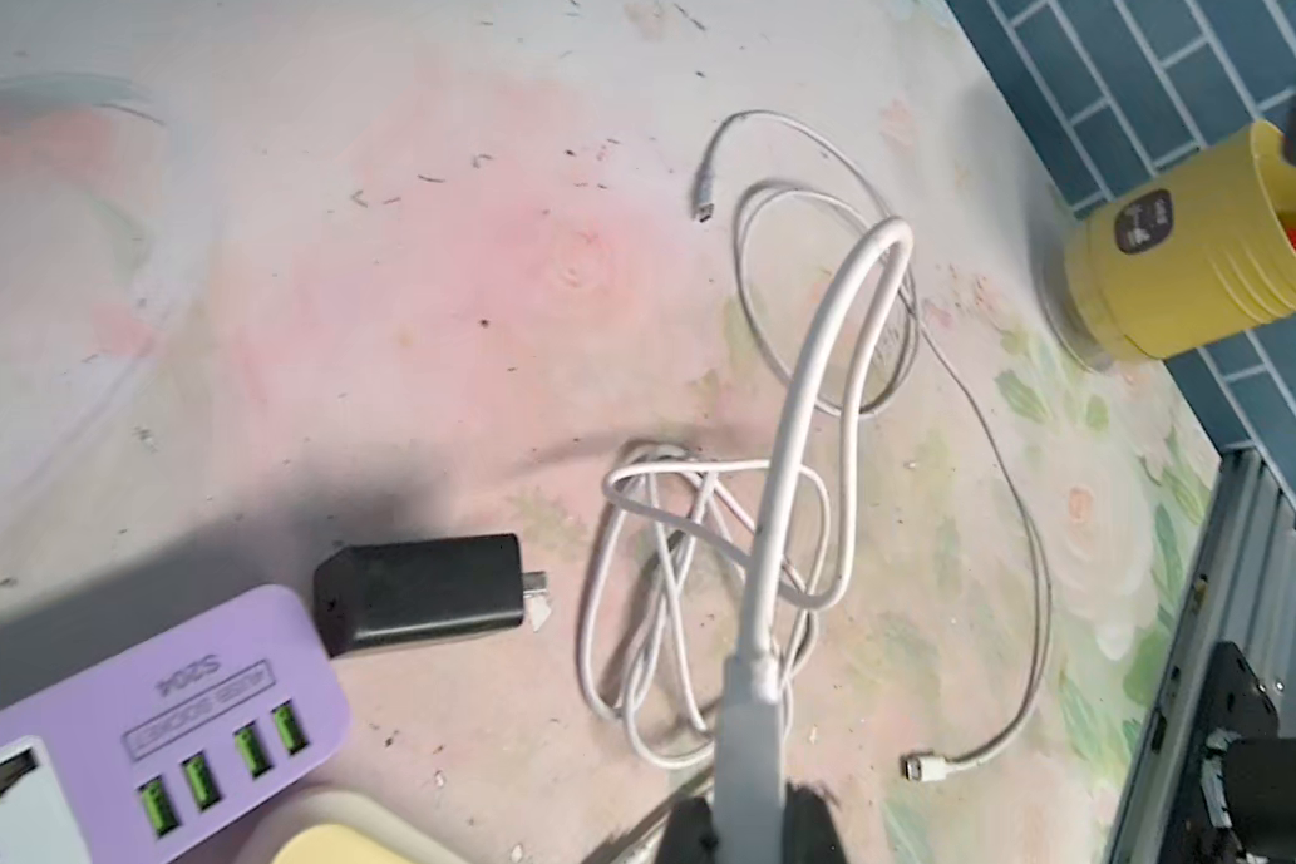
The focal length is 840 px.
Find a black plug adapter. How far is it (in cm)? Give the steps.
Location: (418, 590)
Edges: (314, 606), (523, 573)
Size in pixels = sqrt((523 - 314)^2 + (606 - 573)^2) = 212 px
Physical size ≈ 6.0 cm
Depth = focal length * physical size / size in pixels = 840 * 6.0 / 212 = 23.8 cm
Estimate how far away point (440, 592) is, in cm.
24.3
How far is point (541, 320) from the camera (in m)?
0.34
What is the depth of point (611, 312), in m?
0.37
